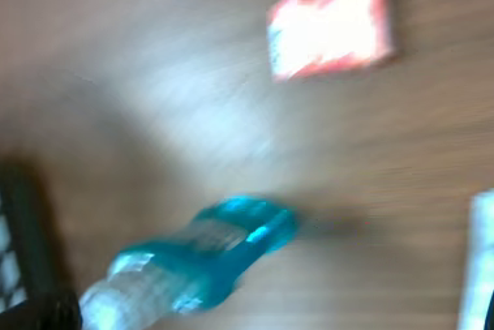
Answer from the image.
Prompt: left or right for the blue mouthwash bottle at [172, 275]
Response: Left.

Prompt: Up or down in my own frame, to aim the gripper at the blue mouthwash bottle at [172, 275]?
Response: Down.

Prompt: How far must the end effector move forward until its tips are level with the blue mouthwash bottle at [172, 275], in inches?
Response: Around 4.2 in.

